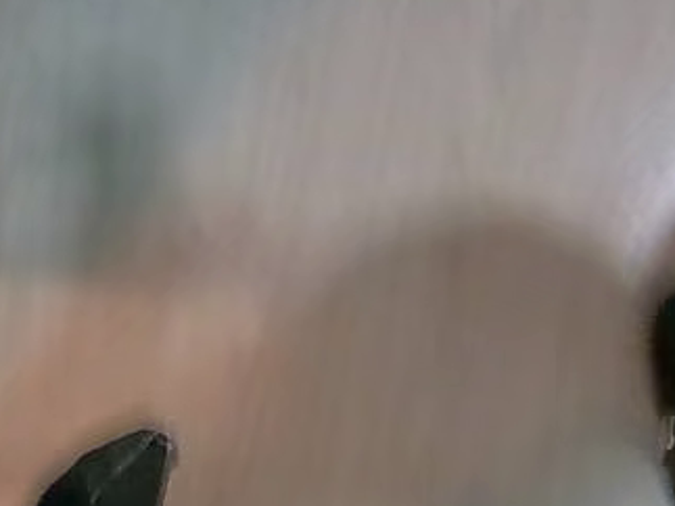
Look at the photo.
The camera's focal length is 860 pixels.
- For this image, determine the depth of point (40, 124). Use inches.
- Depth: 26.3in.
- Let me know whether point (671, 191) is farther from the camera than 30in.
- no
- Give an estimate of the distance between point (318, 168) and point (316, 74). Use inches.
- Close to 2.6in.
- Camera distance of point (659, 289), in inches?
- 22.4in from the camera.
